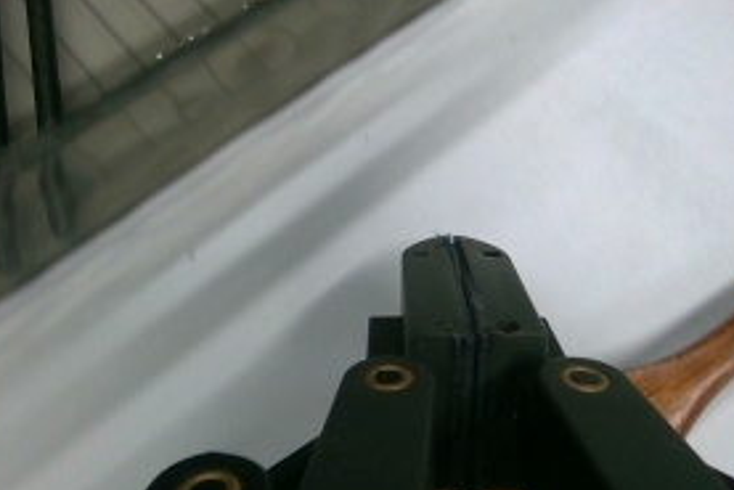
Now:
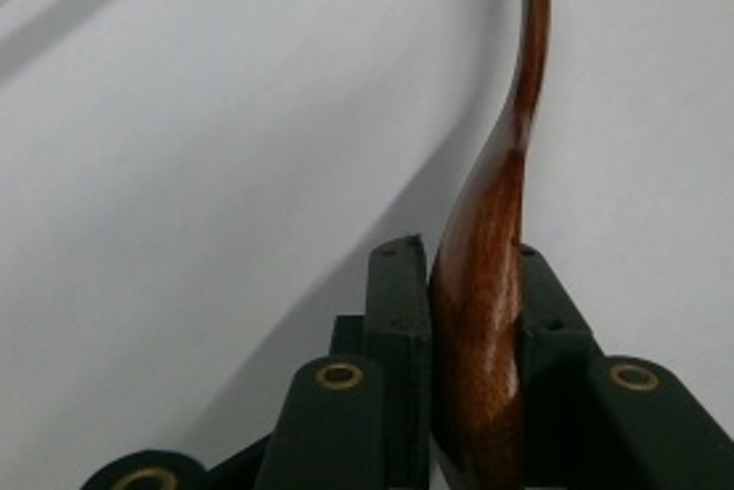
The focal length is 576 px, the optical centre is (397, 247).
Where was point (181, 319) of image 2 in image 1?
out of view
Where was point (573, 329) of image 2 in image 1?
on the gripper
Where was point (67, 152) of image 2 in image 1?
[306, 401]
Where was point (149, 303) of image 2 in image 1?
out of view
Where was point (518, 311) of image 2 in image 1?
on the gripper
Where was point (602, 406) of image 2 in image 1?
on the gripper
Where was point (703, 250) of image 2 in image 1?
out of view
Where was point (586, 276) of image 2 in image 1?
out of view
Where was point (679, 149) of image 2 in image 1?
out of view
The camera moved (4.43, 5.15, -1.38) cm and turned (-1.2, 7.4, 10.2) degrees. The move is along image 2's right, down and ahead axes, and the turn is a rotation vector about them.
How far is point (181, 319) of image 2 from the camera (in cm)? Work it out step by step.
Same point in image 1: out of view, so can't triangulate
Depth by eye ~ 11.2 cm
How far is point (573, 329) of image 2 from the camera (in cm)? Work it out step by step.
Same point in image 1: it moves with the camera, so can't triangulate
Depth by eye ~ 7.7 cm
